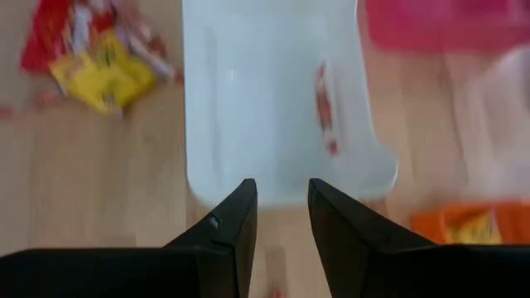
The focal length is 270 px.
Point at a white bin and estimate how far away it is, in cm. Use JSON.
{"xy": [260, 42], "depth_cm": 26.9}
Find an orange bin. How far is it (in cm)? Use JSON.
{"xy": [431, 223], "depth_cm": 21.8}
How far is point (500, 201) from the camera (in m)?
0.263
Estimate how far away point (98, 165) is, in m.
0.242
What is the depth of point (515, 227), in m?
0.253
